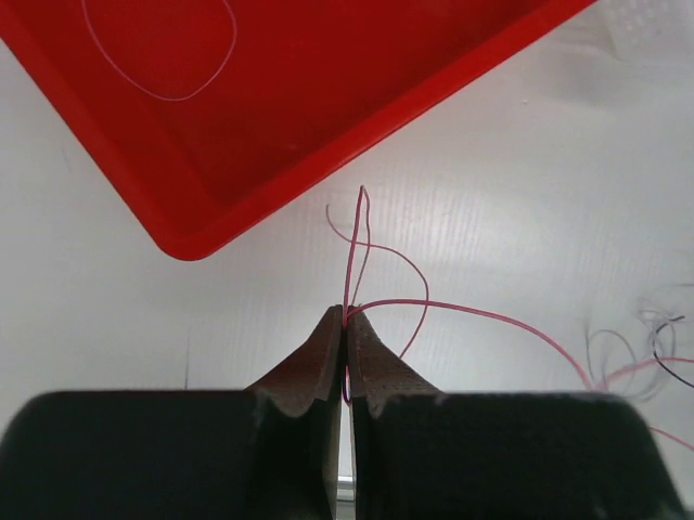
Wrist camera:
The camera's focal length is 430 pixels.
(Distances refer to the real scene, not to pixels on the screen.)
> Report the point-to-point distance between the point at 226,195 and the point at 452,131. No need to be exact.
About 0.16 metres.
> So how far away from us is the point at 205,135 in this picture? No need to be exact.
About 0.28 metres.
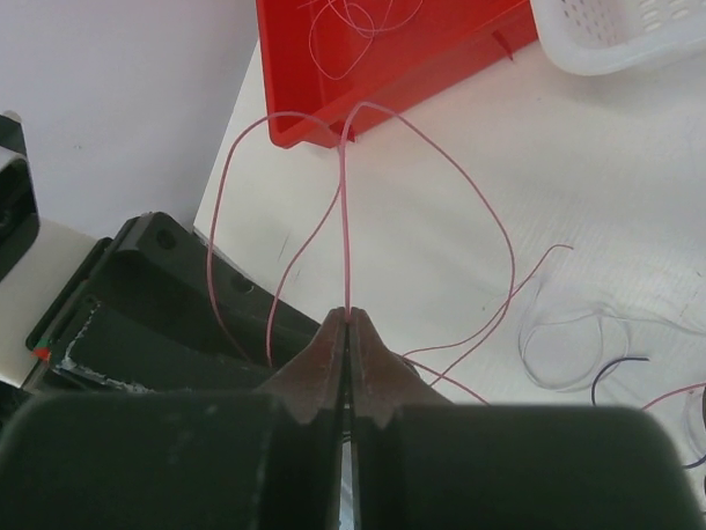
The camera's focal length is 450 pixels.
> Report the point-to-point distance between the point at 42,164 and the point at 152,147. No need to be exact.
About 0.14 metres.
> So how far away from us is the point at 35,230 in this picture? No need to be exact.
About 0.15 metres.
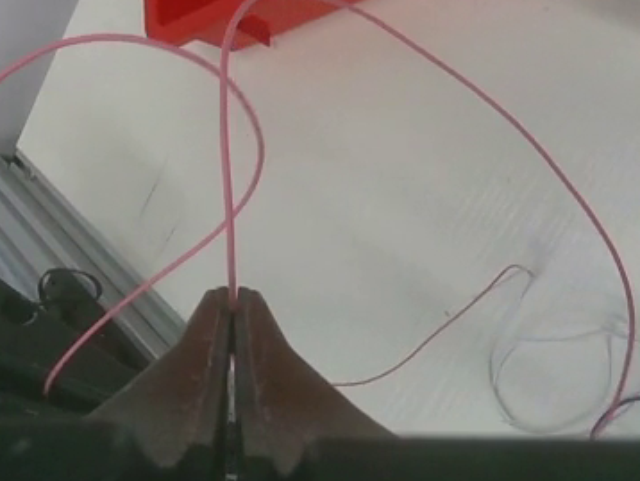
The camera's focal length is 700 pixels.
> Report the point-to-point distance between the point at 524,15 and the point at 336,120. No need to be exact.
About 0.13 metres.
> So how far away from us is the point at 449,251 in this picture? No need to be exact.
About 0.42 metres.
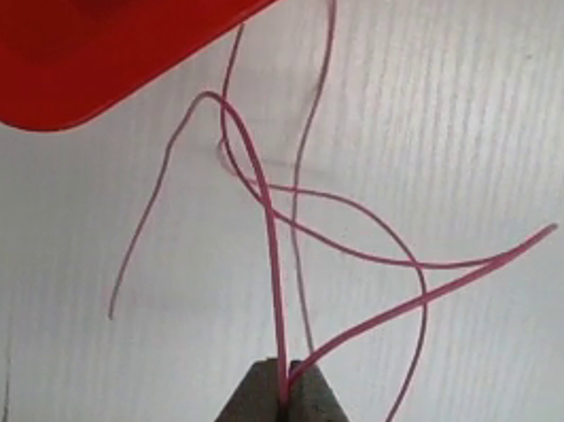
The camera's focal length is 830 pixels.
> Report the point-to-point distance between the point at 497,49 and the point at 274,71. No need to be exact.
About 0.07 metres.
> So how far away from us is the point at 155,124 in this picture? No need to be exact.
About 0.26 metres.
